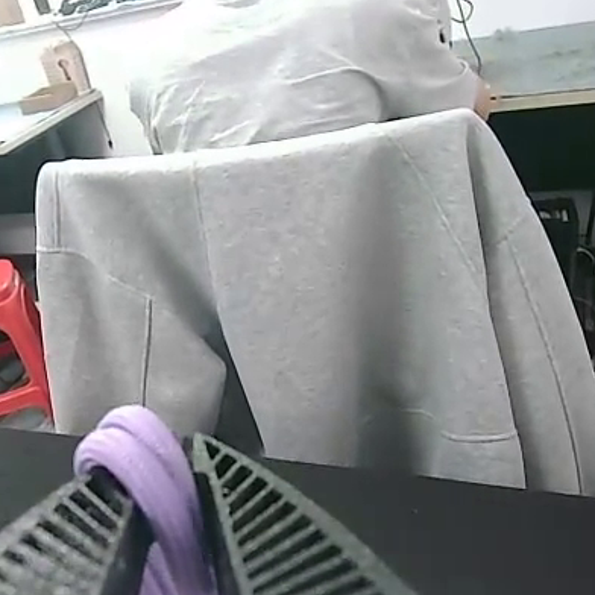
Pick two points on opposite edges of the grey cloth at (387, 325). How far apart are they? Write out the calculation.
Actual size ≈ 53.5 cm
Opposite edges: (50, 370), (569, 301)
Apparent size = √((569 − 50)² + (370 − 301)²) = 524 px
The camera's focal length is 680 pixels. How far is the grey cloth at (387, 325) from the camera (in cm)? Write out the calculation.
Distance from the camera = focal length × actual size ÷ apparent size = 680 × 53.5 ÷ 524 = 69.4 cm
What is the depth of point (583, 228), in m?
1.62
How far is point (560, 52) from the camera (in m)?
1.53
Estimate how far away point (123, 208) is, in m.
0.69
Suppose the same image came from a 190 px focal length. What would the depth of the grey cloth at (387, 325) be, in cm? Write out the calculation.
Distance from the camera = focal length × actual size ÷ apparent size = 190 × 53.5 ÷ 524 = 19.4 cm
